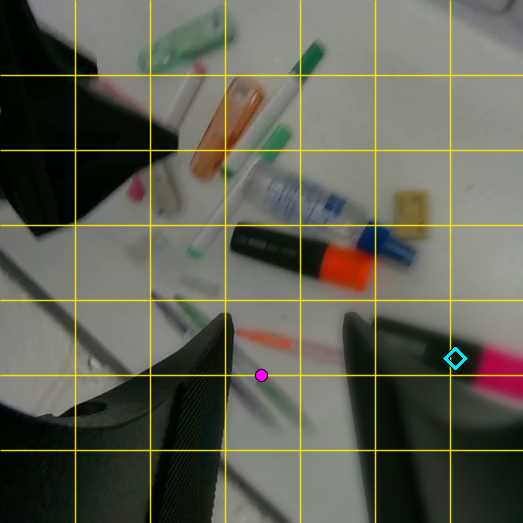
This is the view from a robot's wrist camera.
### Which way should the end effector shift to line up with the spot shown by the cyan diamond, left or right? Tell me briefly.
Looks like right.

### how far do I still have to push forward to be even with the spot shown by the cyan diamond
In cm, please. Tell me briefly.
Around 5.3 centimetres to go.

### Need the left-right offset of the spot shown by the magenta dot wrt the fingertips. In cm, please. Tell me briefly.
2.2 centimetres to the left, more or less.

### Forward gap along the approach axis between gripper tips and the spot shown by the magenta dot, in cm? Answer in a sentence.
It's 6.3 centimetres.

